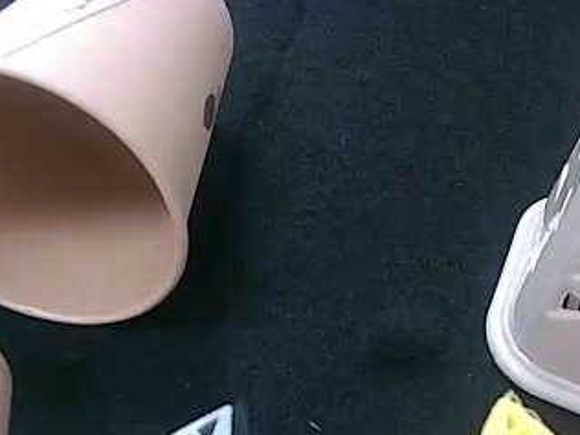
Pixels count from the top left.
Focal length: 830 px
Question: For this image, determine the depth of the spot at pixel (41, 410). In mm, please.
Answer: 193 mm.

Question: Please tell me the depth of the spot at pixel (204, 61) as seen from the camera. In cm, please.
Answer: 21.4 cm.

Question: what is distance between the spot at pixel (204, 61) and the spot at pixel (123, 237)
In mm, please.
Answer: 50 mm.

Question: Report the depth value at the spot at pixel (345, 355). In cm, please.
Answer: 21.1 cm.

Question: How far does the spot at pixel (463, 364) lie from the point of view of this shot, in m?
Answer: 0.214 m.

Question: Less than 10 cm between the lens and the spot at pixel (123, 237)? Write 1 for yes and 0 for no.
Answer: 0

